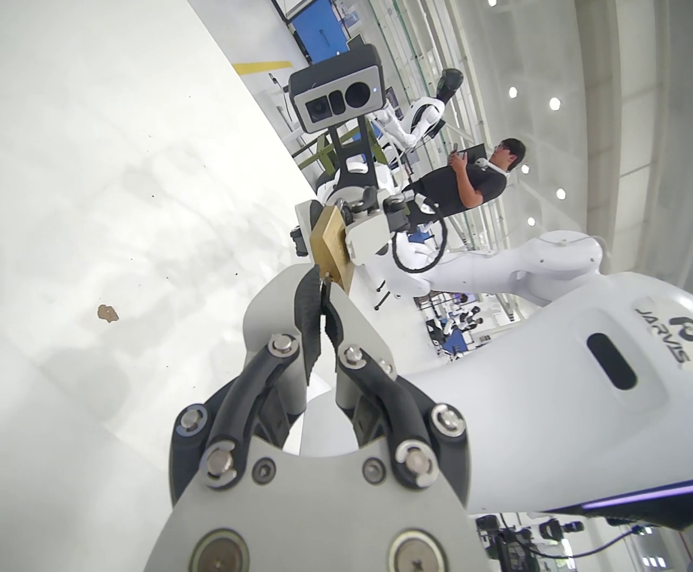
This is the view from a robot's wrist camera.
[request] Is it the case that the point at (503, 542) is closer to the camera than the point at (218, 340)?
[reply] no
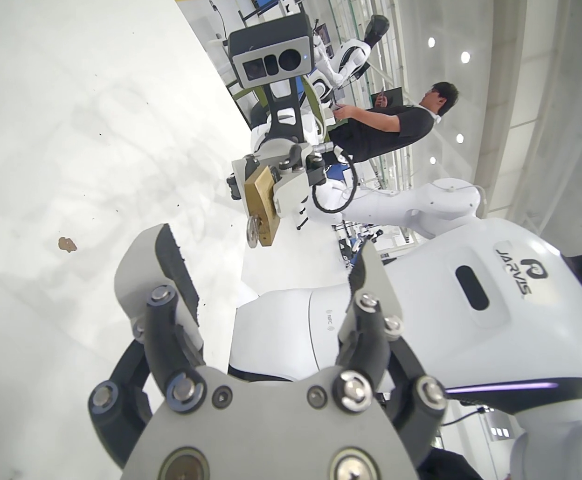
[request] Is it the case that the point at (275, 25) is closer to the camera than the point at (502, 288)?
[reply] yes
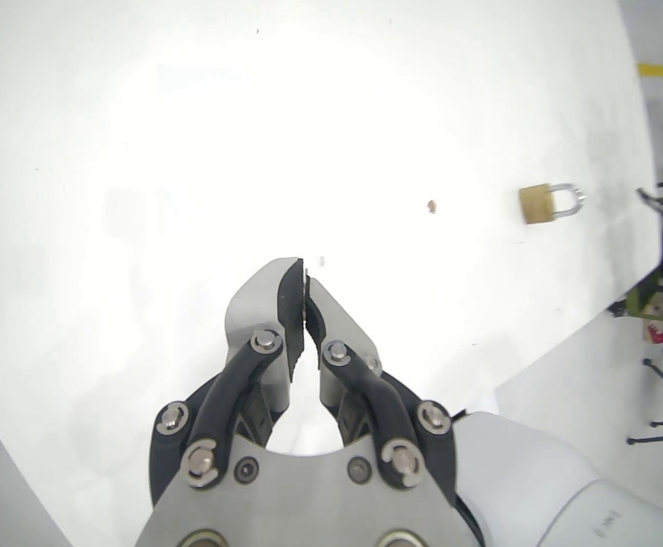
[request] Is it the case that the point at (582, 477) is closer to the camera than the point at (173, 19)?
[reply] no
